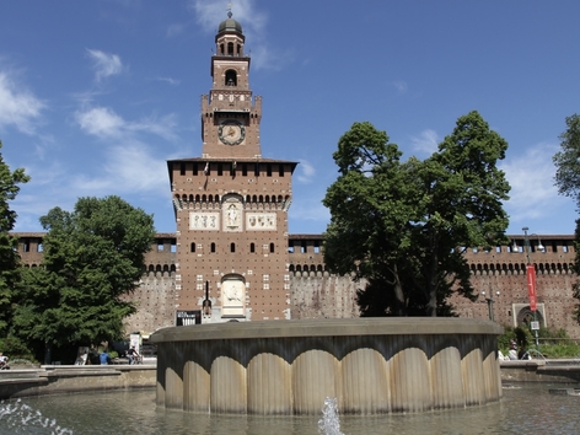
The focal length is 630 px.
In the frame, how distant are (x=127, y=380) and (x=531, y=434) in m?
13.6

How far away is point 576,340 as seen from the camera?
3794cm

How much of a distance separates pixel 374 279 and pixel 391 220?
8527mm

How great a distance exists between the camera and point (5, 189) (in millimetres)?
34587

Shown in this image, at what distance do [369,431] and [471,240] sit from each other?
73.6 ft

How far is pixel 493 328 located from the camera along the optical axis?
1294 centimetres

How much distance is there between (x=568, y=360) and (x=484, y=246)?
9.91 meters

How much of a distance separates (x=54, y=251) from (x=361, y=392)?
25.3m

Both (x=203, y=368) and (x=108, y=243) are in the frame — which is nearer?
(x=203, y=368)

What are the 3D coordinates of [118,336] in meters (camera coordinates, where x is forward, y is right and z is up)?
(31.15, -8.64, -5.98)

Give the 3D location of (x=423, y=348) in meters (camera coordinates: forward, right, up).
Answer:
(11.59, 2.43, -2.39)

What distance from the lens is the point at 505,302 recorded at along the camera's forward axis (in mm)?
56128

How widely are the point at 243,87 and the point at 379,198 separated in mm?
22663

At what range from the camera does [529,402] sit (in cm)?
1344

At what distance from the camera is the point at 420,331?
11.4 meters

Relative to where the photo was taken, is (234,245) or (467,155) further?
(234,245)

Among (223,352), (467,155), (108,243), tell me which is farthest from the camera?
(108,243)

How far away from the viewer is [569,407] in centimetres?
1250

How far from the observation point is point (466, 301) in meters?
55.9

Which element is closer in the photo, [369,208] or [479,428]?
[479,428]

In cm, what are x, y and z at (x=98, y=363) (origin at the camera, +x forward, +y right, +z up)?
(3011, -932, -710)

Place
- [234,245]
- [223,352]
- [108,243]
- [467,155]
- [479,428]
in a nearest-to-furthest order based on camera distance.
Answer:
[479,428], [223,352], [467,155], [108,243], [234,245]

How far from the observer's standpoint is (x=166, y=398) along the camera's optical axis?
1297 cm
